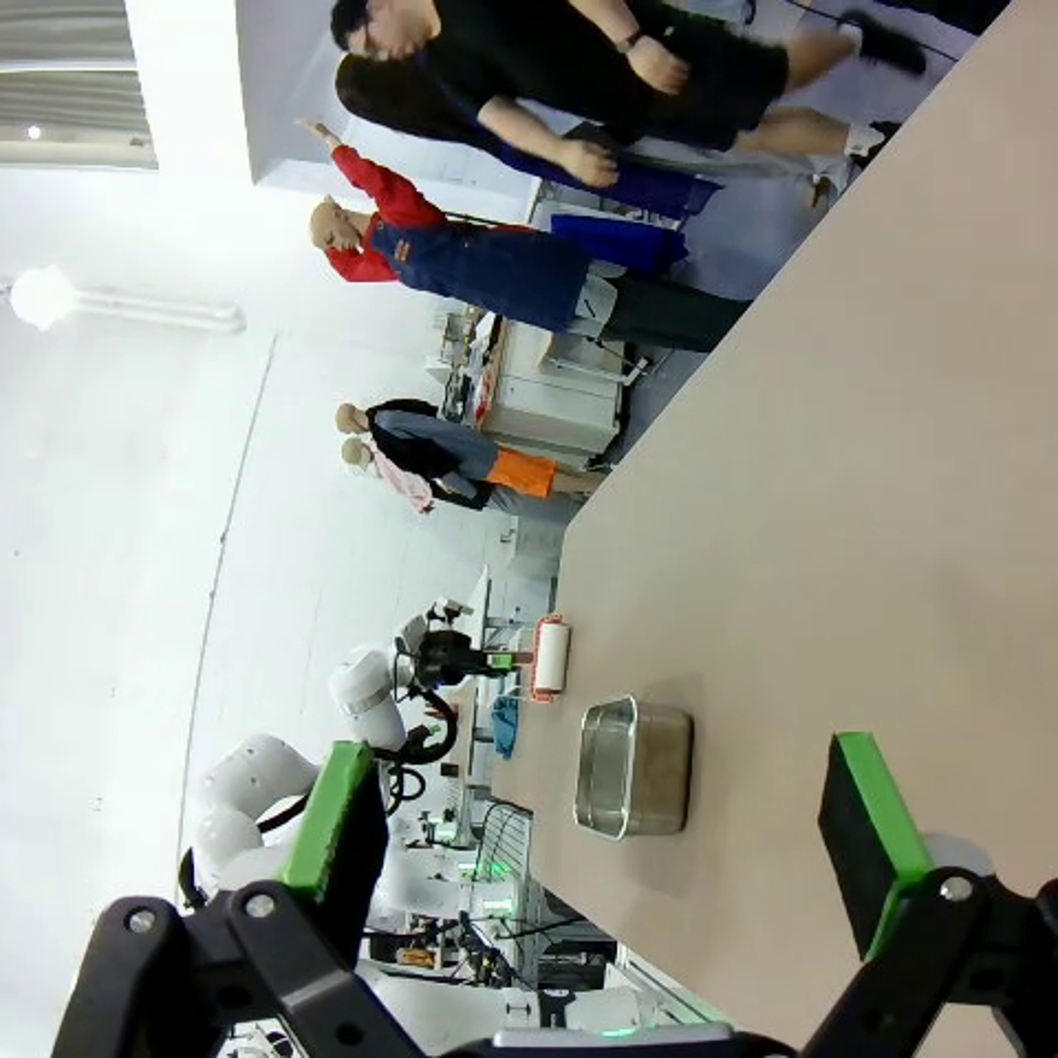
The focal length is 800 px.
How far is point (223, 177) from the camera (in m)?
3.49
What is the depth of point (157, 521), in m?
4.18
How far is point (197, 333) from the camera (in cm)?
438.0
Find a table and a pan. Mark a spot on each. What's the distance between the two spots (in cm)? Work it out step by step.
Table: pixel (948, 441), depth: about 40.5 cm
Pan: pixel (635, 770), depth: about 63.7 cm
Gap across the image: about 29.1 cm
Depth gap = 63.7 - 40.5 = 23.2 cm
Distance = sqrt(gap across the image^2 + depth gap^2) = sqrt(29.1^2 + 23.2^2) = 37.2 cm
